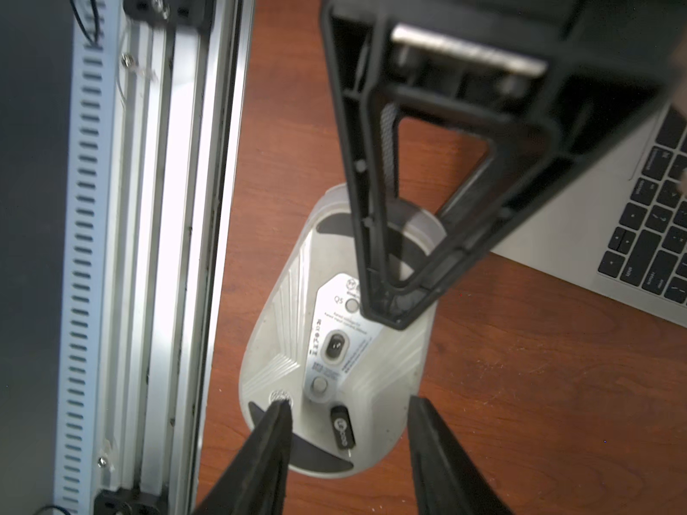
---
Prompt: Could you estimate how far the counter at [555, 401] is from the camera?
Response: 256 millimeters

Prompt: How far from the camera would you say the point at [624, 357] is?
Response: 243 millimeters

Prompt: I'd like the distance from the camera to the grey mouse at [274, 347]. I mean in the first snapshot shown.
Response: 102 millimeters

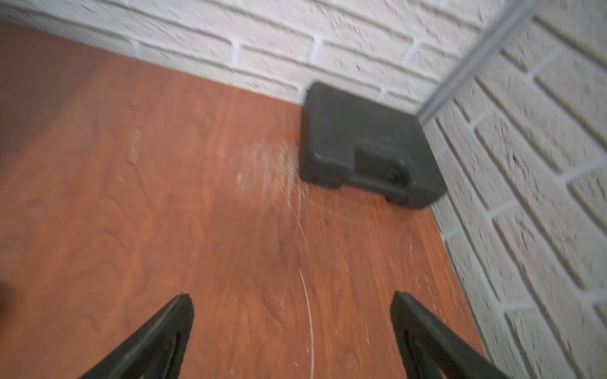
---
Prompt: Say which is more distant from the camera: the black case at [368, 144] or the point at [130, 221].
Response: The black case at [368, 144]

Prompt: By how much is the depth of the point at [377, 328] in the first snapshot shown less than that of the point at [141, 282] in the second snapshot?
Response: 123 millimeters

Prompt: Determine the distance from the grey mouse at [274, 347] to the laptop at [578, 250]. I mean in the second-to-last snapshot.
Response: 253 millimeters

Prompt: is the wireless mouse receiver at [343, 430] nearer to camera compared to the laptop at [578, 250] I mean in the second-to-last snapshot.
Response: Yes

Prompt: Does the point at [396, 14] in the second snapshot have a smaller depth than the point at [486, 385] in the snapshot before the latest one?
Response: No

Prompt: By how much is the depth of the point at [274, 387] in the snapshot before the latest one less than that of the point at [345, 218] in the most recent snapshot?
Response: 229 millimeters

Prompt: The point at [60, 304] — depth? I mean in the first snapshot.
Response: 286 millimeters

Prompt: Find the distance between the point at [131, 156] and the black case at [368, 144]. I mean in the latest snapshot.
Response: 342 millimeters

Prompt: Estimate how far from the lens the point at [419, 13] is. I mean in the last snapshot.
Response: 336 millimeters

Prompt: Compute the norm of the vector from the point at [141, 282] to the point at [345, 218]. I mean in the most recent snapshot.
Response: 266 millimeters

